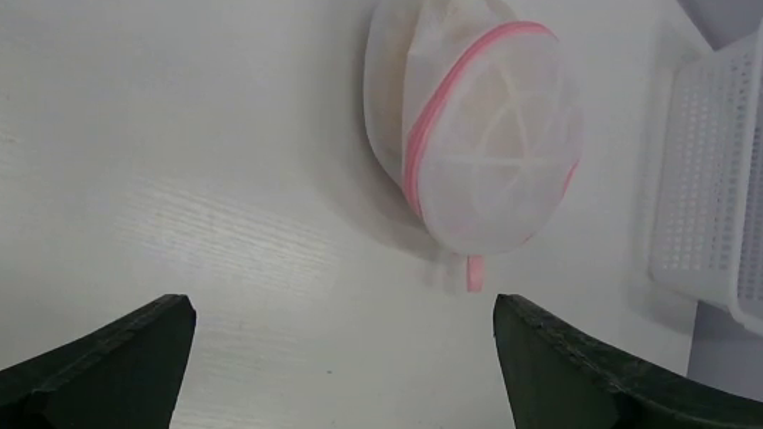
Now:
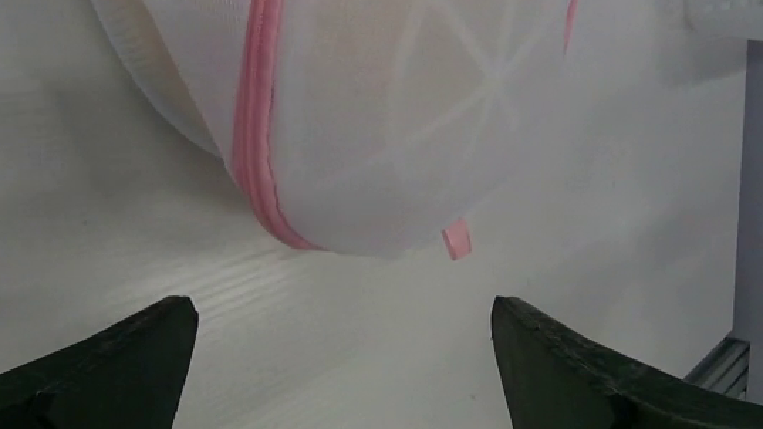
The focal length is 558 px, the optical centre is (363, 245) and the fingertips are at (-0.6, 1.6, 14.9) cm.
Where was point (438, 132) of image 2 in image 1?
[496, 166]
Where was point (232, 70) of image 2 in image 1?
[431, 90]
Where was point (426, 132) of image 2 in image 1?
[492, 162]
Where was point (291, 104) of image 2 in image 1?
[449, 111]
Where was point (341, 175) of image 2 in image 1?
[453, 156]
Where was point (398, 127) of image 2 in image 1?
[483, 149]
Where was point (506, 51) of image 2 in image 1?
[536, 152]
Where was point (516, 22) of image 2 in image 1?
[545, 142]
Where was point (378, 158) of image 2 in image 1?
[469, 157]
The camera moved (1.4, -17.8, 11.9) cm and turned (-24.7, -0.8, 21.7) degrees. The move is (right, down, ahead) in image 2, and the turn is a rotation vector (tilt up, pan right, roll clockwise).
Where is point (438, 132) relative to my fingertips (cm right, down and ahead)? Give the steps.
Same point in image 1: (496, 166)
Lens distortion: small
Without the rotation = (496, 166) rotated by (24.7, 0.8, -21.7) degrees = (433, -168)
Parallax in y = -168 − 132 = -300 px
Pixels from centre = -168 − 245 = -413 px
Depth = (focal length × move down − pixels from centre × move ahead) ÷ parallax = (558 × (-17.8) − (-413) × 11.9) ÷ (-300) = (-9932.4 − (-4914.7)) ÷ (-300) = -5017.7 ÷ (-300) = 16.7 cm
Right of the camera = (x − centre x) × depth ÷ focal length = (438 − 363) × 16.7 ÷ 558 = 2.2 cm
Down from the camera = (y − centre y) × depth ÷ focal length = (132 − 245) × 16.7 ÷ 558 = -3.4 cm
Offset = (right, down, depth) − fingertips = (2.2, -3.4, 16.7) − (-0.6, 1.6, 14.9) = (2.8, -5.0, 1.8) cm
Would the fingertips close on that exact spot? no
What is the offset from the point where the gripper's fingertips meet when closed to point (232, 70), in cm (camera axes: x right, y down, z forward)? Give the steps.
Same point in image 1: (431, 90)
Lens distortion: small
Without the rotation = (431, 90) rotated by (24.7, 0.8, -21.7) degrees = (325, -243)
Parallax in y = -243 − 70 = -313 px
Pixels from centre = -243 − 245 = -488 px
Depth = (focal length × move down − pixels from centre × move ahead) ÷ parallax = (558 × (-17.8) − (-488) × 11.9) ÷ (-313) = (-9932.4 − (-5807.2)) ÷ (-313) = -4125.2 ÷ (-313) = 13.2 cm
Right of the camera = (x − centre x) × depth ÷ focal length = (232 − 363) × 13.2 ÷ 558 = -3.1 cm
Down from the camera = (y − centre y) × depth ÷ focal length = (70 − 245) × 13.2 ÷ 558 = -4.1 cm
Offset = (right, down, depth) − fingertips = (-3.1, -4.1, 13.2) − (-0.6, 1.6, 14.9) = (-2.5, -5.7, -1.7) cm
Would the fingertips close on that exact spot? no
